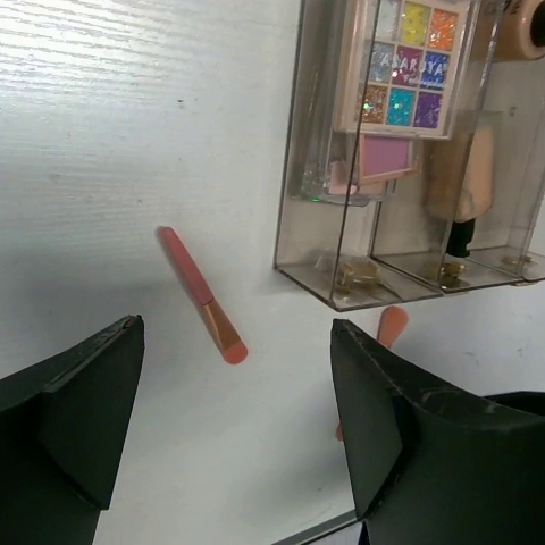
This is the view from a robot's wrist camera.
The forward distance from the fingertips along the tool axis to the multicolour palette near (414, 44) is 0.145 meters.
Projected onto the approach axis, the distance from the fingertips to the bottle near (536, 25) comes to 0.173 meters.
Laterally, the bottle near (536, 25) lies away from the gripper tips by 0.157 meters to the right.
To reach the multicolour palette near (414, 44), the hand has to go right.
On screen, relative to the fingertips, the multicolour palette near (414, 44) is higher.
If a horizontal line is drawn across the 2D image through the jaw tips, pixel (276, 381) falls below it.
